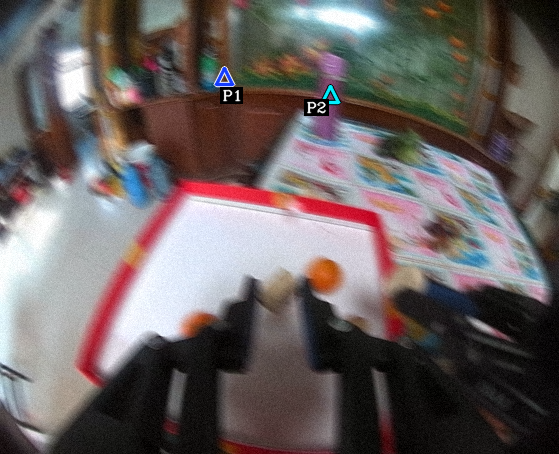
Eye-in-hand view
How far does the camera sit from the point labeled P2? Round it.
Around 17 inches
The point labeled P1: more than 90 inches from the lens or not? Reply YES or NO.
NO
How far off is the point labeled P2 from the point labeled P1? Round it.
Around 42 inches
